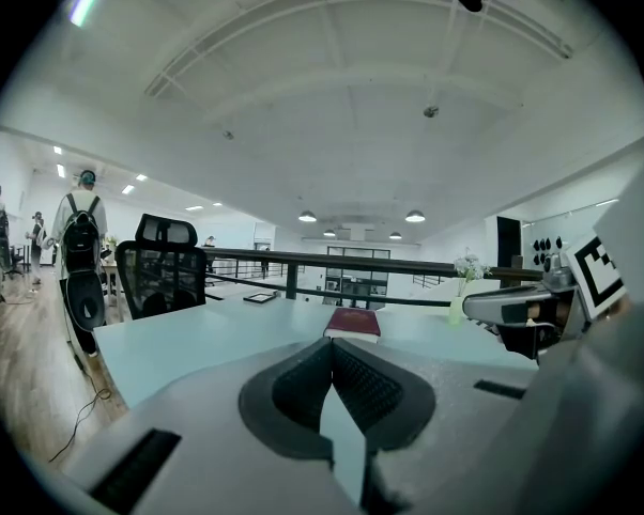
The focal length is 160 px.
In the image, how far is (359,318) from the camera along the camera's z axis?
51.7cm

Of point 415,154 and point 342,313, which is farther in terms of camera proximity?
point 415,154

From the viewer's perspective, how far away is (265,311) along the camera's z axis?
0.643 meters

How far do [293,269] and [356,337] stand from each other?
67.1 centimetres

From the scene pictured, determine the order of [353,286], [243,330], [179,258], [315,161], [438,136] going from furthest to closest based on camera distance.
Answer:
[353,286]
[315,161]
[438,136]
[179,258]
[243,330]

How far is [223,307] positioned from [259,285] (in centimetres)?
45.1

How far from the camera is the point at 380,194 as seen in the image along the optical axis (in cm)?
454.3

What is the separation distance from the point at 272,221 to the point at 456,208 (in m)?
5.772

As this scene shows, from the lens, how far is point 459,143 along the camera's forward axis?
2.081m

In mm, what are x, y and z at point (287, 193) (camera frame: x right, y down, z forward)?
(-1100, -2011, 4861)

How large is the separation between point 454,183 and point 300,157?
3.813 meters

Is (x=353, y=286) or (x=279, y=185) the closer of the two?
(x=279, y=185)

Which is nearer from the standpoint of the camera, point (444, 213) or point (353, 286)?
point (444, 213)

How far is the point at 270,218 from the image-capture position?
4830mm

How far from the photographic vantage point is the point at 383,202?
16.082 ft

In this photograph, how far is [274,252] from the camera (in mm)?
1036

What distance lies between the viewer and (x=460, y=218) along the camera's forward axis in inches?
163.60

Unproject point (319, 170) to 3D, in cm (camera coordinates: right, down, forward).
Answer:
(-7.6, -221.4, 381.4)

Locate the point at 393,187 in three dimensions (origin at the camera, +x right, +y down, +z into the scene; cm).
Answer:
(195.4, -194.9, 404.3)

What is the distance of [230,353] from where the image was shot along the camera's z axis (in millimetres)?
320

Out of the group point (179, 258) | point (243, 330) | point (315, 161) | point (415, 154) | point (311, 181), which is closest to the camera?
point (243, 330)

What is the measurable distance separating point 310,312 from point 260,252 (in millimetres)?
592

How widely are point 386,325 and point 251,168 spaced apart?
13.371ft
